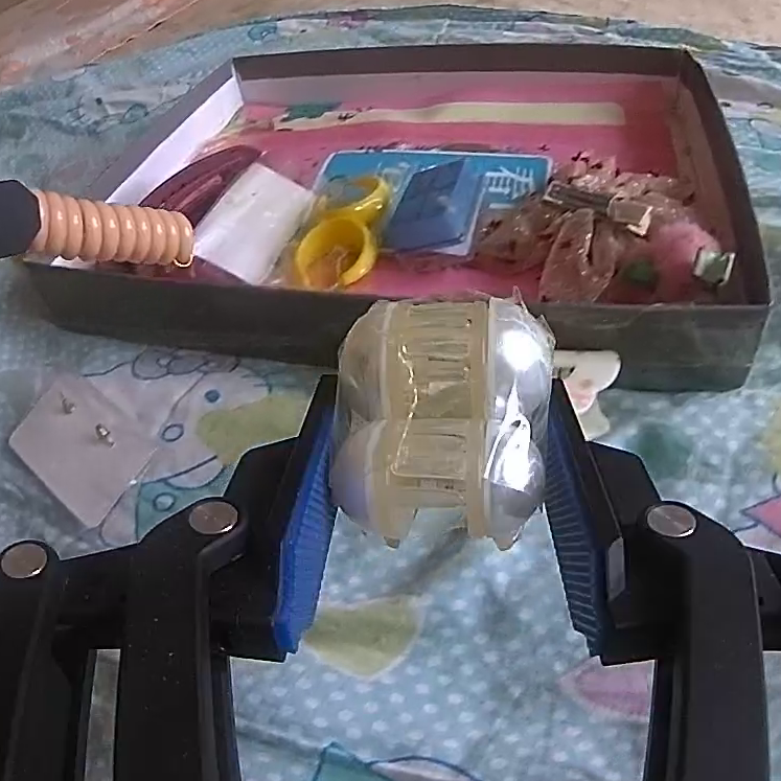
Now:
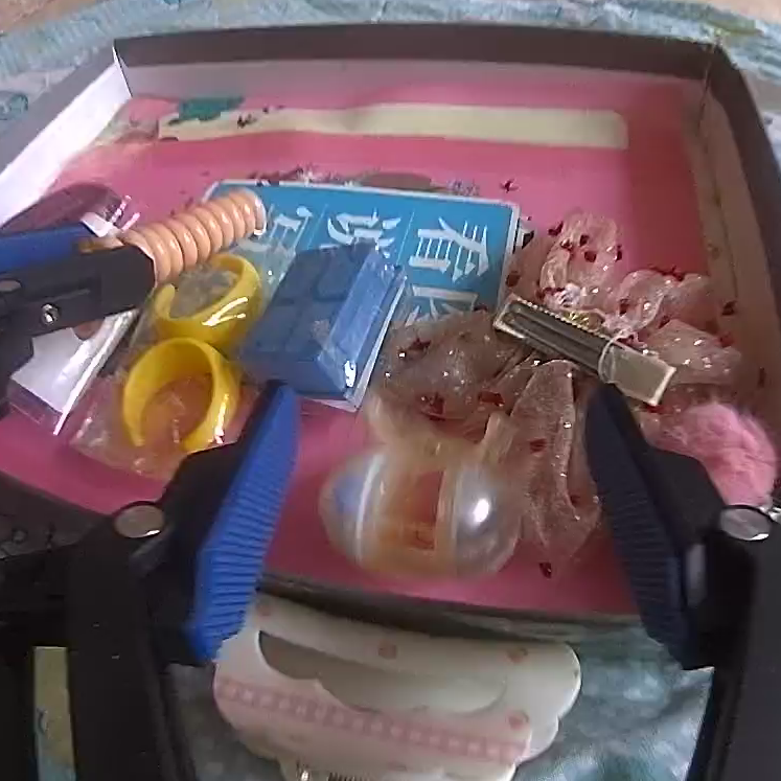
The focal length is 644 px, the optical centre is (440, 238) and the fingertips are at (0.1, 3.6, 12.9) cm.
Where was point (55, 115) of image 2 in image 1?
[191, 112]
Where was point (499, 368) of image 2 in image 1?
[547, 222]
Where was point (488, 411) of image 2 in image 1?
[543, 244]
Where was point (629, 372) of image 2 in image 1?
[626, 212]
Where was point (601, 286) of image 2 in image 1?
[607, 177]
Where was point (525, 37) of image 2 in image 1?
[547, 52]
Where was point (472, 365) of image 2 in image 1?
[531, 222]
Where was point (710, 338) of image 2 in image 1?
[676, 201]
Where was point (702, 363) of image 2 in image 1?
[671, 210]
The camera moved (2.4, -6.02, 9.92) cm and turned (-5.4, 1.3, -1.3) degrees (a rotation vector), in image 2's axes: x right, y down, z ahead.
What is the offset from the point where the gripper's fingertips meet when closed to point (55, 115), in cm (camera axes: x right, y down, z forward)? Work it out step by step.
In image 1: (191, 112)
Lens distortion: too large to triangulate
Depth ≈ 26.4 cm
Right of the camera ≈ -18.4 cm
Down from the camera ≈ -5.9 cm
From the fingertips = (right, down, depth) - fingertips = (-18.4, -5.9, 26.4) - (0.1, 3.6, 12.9) = (-18.5, -9.5, 13.5) cm
Between the fingers? no
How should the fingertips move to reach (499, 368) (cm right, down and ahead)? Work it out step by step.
In image 1: (547, 222)
Lens distortion: small
Without the rotation = (547, 222) rotated by (5.4, -1.3, 1.3) degrees = (534, 163)
Disparity in y = 163 - 368 = -205 px
Pixels from centre = 163 - 238 = -75 px
Depth = (focal length · move down - pixels from centre · move ahead) / disparity = (644 · (-6.02) - (-75) · 9.92) / (-205) = (-3876.88 - (-744)) / (-205) = -3132.88 / (-205) = 15.3 cm
Right of the camera = (x - centre x) · depth / focal length = (499 - 440) · 15.3 / 644 = 1.4 cm
Down from the camera = (y - centre y) · depth / focal length = (368 - 238) · 15.3 / 644 = 3.1 cm
From the fingertips = (right, down, depth) - fingertips = (1.4, 3.1, 15.3) - (0.1, 3.6, 12.9) = (1.3, -0.5, 2.4) cm
Between the fingers? no
